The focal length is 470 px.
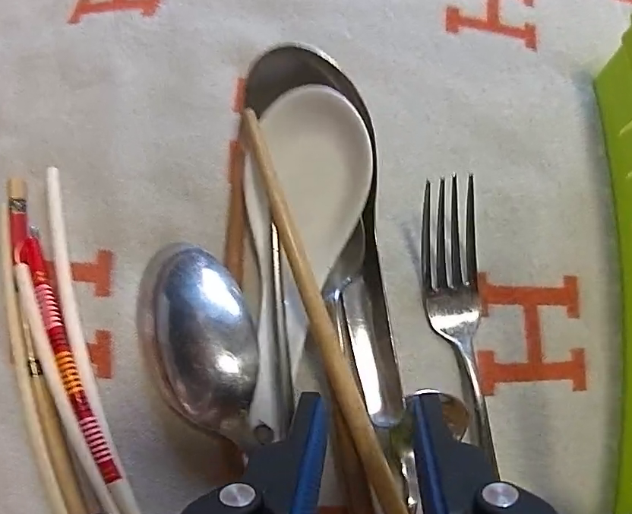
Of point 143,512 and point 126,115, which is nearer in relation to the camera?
point 143,512

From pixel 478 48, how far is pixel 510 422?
0.493 ft

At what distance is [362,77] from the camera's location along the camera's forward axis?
0.170 metres

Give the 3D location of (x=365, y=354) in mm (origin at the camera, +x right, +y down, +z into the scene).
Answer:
(15, 30, 142)

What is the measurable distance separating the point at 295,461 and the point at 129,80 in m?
0.153

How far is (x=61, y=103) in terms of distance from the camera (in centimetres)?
16.4

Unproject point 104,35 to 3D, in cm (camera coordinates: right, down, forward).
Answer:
(-9.3, -9.5, 17.1)

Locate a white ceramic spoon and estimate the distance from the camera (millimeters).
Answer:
[315,159], 141 millimeters

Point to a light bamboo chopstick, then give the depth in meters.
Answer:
(308,273), 0.139 meters

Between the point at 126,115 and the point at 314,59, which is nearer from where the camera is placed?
the point at 314,59

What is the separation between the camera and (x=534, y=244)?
0.158 metres

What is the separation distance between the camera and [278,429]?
5.23 inches

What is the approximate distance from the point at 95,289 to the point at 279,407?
75mm

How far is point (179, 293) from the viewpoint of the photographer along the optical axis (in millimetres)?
146

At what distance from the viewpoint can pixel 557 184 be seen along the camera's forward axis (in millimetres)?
164

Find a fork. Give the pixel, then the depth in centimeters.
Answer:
(452,258), 15.3 centimeters

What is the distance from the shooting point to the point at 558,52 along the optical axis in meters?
0.179

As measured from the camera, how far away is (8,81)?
0.544 ft

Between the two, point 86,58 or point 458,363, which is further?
point 86,58

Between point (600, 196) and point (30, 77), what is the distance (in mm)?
247

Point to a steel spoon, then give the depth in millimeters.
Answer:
(201,326), 140 millimeters
